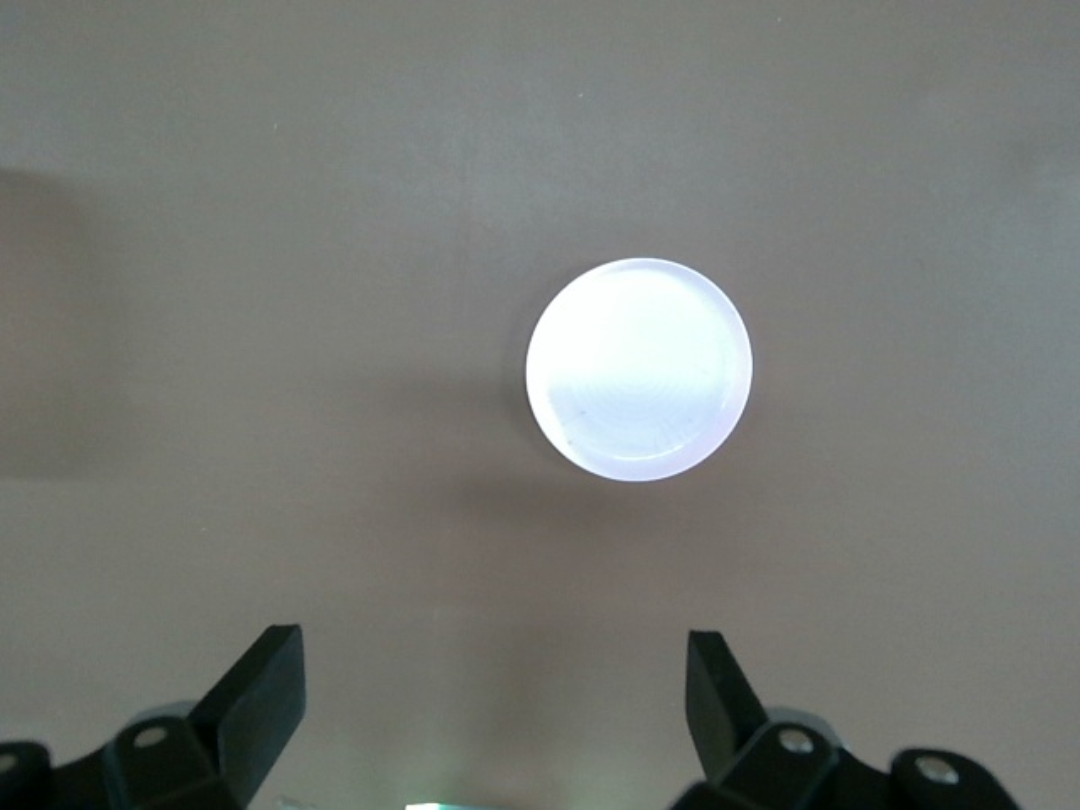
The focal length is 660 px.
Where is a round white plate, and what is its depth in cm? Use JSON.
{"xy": [638, 363], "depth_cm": 54.2}
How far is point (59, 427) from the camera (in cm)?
55.8
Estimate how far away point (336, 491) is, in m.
0.571
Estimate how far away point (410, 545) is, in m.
0.583
